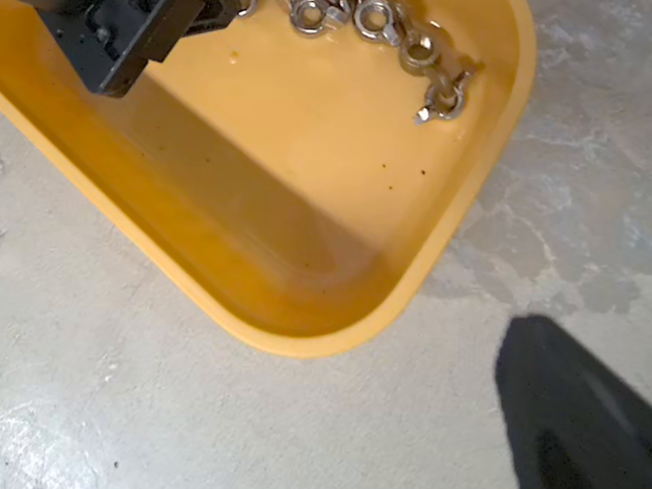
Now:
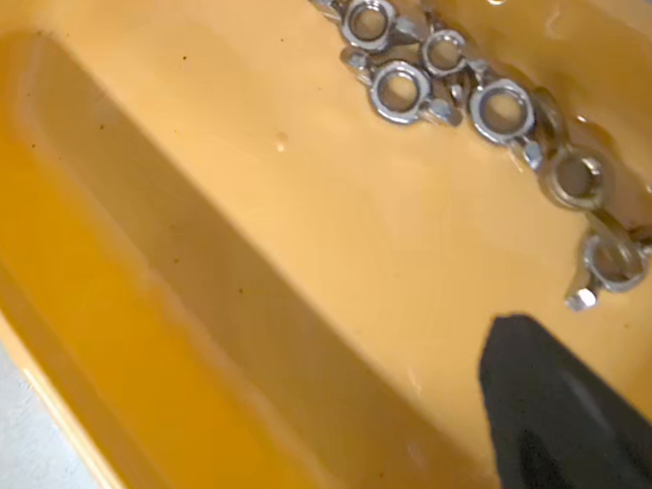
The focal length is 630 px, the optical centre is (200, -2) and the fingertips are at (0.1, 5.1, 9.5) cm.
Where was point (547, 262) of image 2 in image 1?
[404, 109]
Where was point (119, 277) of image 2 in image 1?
[132, 159]
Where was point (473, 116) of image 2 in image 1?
[357, 24]
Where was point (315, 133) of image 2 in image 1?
[257, 49]
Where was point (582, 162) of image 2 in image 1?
[422, 40]
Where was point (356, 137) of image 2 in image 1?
[284, 48]
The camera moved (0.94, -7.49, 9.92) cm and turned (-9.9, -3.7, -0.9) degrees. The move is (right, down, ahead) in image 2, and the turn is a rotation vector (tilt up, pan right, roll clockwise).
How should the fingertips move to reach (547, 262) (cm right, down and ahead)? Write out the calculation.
Match in image 1: (404, 109)
Lens distortion: small
Corrected for the turn = (404, 109) rotated by (9.9, 3.7, 0.9) degrees = (445, 4)
Disparity in y = 4 - 262 = -258 px
Pixels from centre = 4 - (-2) = 6 px
Depth = (focal length * move down - pixels from centre * move ahead) / disparity = (630 * (-7.49) - 6 * 9.92) / (-258) = (-4718.7 - 59.52) / (-258) = -4778.22 / (-258) = 18.5 cm
Right of the camera ≈ 10.2 cm
Down from the camera ≈ 7.3 cm
From the fingertips = (right, down, depth) - fingertips = (10.2, 7.3, 18.5) - (0.1, 5.1, 9.5) = (10.1, 2.2, 9.0) cm
Would the fingertips close on that exact spot? no
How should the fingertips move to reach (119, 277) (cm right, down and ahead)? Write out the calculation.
Match in image 1: (132, 159)
Lens distortion: small
Corrected for the turn = (132, 159) rotated by (9.9, 3.7, 0.9) degrees = (173, 46)
Disparity in y = 46 - 277 = -231 px
Pixels from centre = 46 - (-2) = 48 px
Depth = (focal length * move down - pixels from centre * move ahead) / disparity = (630 * (-7.49) - 48 * 9.92) / (-231) = (-4718.7 - 476.16) / (-231) = -5194.86 / (-231) = 22.5 cm
Right of the camera ≈ -2.9 cm
Down from the camera ≈ 9.3 cm
From the fingertips = (right, down, depth) - fingertips = (-2.9, 9.3, 22.5) - (0.1, 5.1, 9.5) = (-3.0, 4.2, 13.0) cm
Would the fingertips close on that exact spot? no
